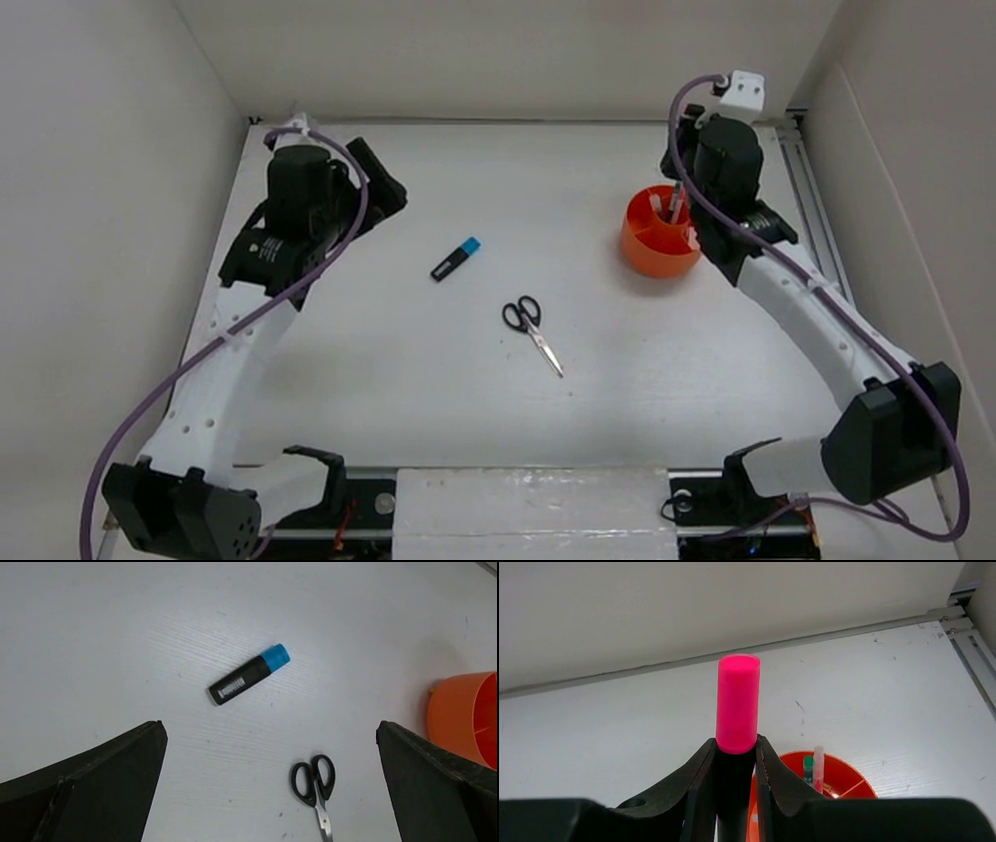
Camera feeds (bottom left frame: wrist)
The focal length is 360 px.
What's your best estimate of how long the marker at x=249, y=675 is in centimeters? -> 10.6
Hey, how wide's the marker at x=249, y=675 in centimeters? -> 2.6
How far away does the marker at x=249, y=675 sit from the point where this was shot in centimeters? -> 41.1
